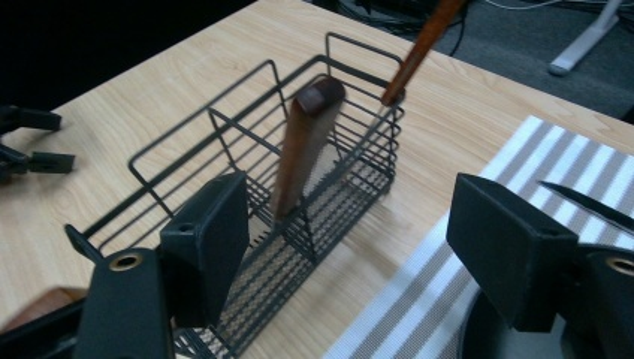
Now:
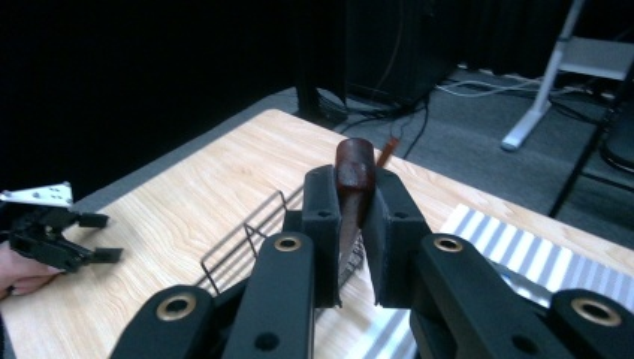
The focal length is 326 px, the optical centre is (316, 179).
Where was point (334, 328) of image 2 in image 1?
[345, 271]
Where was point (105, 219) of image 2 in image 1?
[58, 119]
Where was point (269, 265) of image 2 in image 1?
on the gripper
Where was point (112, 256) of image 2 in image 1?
[61, 164]
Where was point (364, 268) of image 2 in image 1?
[391, 194]
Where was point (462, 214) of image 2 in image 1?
[533, 128]
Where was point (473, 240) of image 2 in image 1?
[549, 164]
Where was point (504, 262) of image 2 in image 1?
[595, 195]
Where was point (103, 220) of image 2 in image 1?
[56, 121]
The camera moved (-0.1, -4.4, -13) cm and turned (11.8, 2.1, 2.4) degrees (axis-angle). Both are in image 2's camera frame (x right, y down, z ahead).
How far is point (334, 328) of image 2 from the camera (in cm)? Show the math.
In image 1: (345, 271)
Lens distortion: small
With the camera's turn undone = (345, 271) rotated by (-11.8, -2.1, -2.4) degrees = (341, 348)
Shift in y = 348 - 328 = 20 px
Pixels from centre = 348 - 179 = 169 px
Depth = (focal length * move down - pixels from centre * move ahead) / shift = (326 * (-4.4) - 169 * (-13)) / 20 = (-1434.4 - (-2197)) / 20 = 762.6 / 20 = 38.1 cm
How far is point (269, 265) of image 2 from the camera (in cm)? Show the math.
In image 1: it moves with the camera, so can't triangulate
Estimated depth ≈ 6.4 cm
